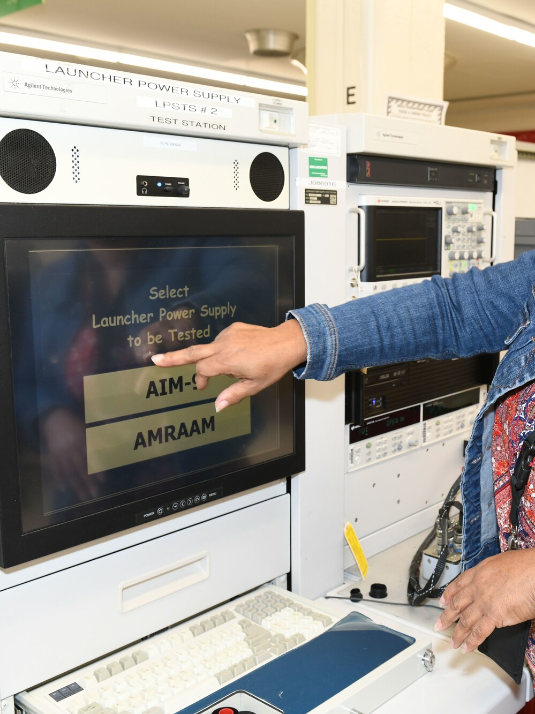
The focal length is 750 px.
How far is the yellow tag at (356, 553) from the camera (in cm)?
157.0
